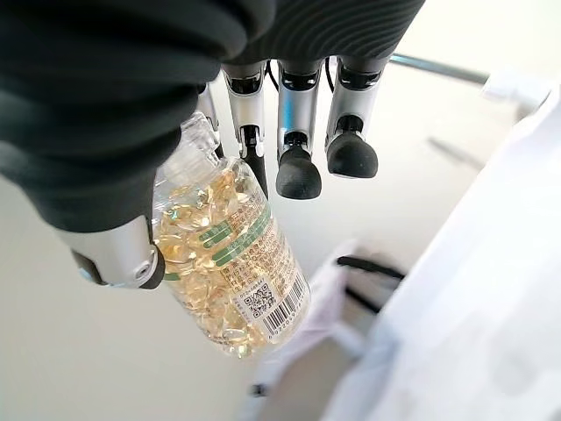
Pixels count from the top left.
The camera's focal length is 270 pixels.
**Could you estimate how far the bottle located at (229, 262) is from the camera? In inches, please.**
3.9 in

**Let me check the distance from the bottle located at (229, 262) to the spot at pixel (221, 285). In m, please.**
0.009 m

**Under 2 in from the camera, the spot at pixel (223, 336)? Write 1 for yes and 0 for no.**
0

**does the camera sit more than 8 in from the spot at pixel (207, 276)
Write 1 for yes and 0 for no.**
0

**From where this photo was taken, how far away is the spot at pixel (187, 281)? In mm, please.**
97 mm

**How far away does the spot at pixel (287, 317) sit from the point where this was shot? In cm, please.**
11.2 cm

